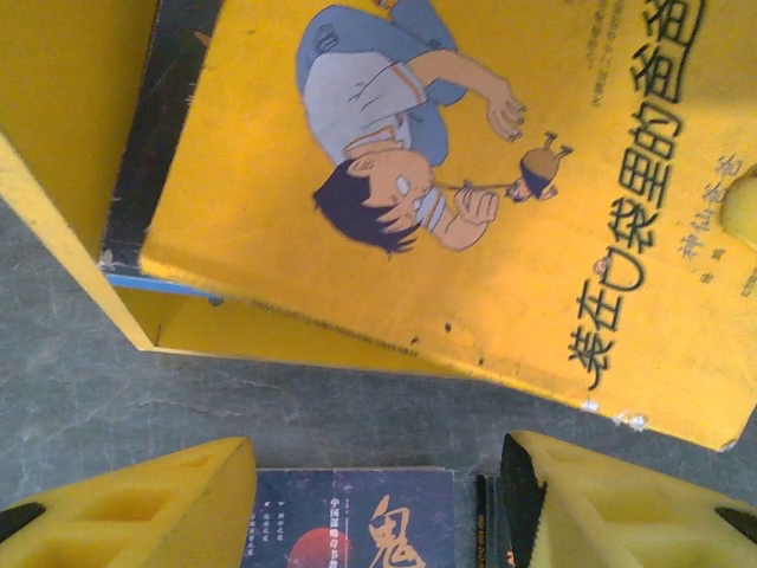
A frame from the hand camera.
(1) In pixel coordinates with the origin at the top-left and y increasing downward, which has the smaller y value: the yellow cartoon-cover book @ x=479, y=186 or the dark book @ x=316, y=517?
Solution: The yellow cartoon-cover book.
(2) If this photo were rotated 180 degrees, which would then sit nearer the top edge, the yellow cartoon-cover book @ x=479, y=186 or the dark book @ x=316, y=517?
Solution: The dark book.
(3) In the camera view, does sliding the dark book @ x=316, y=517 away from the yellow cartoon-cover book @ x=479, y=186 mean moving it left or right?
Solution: Left.
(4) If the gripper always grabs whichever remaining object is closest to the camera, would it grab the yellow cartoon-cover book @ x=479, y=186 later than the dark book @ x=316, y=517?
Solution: No.
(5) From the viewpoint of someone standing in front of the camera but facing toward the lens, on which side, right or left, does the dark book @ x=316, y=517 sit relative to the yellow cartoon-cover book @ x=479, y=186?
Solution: Right.
